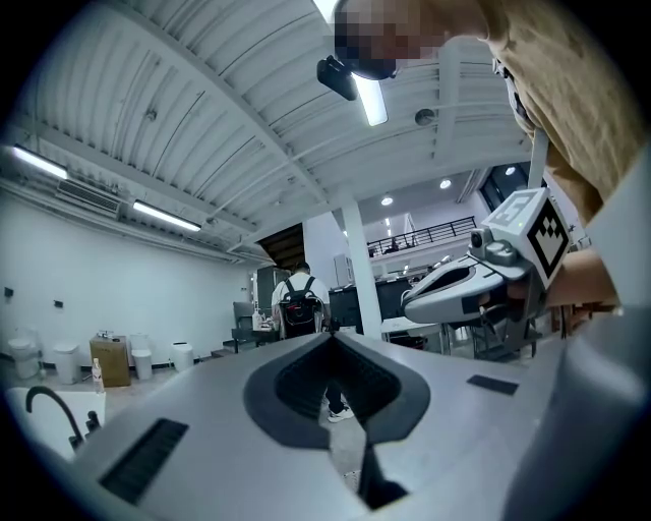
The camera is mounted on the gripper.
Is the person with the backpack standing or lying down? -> The person with the backpack is standing upright.
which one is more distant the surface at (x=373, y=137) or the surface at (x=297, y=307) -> the surface at (x=373, y=137)
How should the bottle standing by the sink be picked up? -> Grip it gently around the body and keep it upright so that nothing spills.
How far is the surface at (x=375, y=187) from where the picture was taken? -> ~2.1 m
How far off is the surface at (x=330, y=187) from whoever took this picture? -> ~2.3 m
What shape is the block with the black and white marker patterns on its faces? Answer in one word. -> Cube
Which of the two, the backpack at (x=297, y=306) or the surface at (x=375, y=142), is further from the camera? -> the surface at (x=375, y=142)
